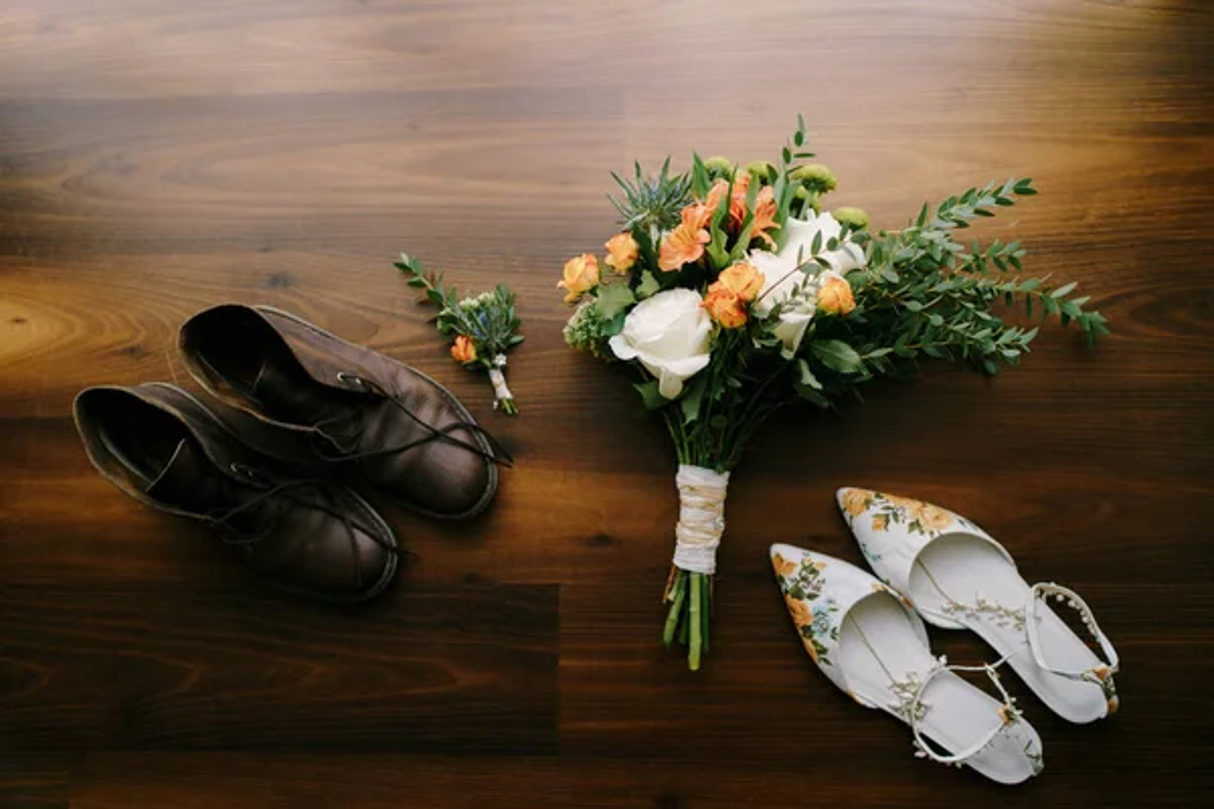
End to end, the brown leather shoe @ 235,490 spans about 270 millimeters.
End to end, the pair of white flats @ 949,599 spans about 268 millimeters.
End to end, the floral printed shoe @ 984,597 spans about 256 millimeters.
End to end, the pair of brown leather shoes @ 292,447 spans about 321 millimeters.
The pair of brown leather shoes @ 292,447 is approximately 191 millimeters in width.
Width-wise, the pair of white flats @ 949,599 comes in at 145 millimeters.
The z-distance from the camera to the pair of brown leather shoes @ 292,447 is 843 millimeters.
